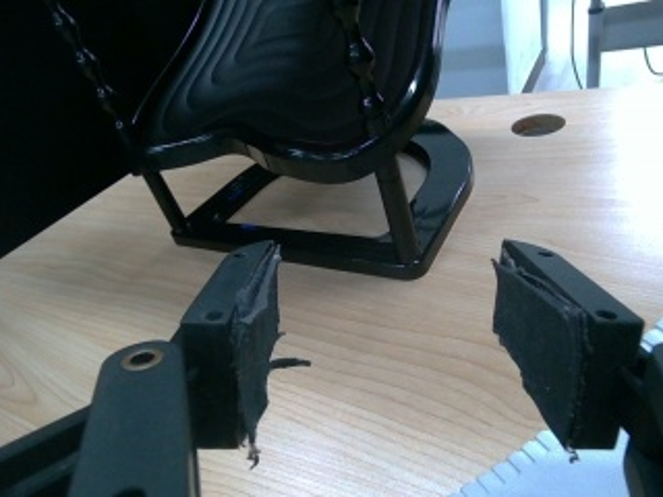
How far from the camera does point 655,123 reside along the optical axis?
1.231 ft

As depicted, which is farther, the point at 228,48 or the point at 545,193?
the point at 228,48

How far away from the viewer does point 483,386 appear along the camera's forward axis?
0.23 metres

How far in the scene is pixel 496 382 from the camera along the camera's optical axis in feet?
0.76

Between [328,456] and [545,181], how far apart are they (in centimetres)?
27.0

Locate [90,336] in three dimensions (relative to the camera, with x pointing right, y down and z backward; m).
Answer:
(-0.196, 0.072, -0.372)

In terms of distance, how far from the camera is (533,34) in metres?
2.03

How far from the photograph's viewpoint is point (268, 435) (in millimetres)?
248

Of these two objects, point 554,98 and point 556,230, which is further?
point 554,98

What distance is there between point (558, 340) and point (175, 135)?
351 millimetres

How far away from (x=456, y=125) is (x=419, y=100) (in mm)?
243

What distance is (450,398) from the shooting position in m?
0.23

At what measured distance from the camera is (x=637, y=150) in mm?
353

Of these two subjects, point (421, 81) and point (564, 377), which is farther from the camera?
point (421, 81)

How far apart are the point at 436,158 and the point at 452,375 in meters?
0.23

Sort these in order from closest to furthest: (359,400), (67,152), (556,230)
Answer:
(359,400) → (556,230) → (67,152)

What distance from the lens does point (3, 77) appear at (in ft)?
2.30

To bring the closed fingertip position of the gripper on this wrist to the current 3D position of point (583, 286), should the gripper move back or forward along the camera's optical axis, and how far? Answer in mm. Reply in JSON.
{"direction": "back", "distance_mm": 33}

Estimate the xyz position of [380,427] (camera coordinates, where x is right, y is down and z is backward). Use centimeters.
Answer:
(2.5, 9.2, -23.1)

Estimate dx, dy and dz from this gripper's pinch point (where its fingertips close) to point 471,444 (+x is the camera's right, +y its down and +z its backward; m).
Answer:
(0.053, 0.086, -0.098)

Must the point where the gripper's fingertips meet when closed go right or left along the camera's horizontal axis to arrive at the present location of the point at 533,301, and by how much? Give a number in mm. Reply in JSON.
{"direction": "right", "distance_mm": 25}

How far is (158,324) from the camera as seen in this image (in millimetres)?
358

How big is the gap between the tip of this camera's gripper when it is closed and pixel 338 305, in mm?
205

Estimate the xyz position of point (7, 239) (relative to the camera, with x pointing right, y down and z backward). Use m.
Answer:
(-0.491, -0.014, -0.699)

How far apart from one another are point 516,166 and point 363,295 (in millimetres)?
187

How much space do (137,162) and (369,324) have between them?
9.24 inches

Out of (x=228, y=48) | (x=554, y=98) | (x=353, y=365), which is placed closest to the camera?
(x=353, y=365)
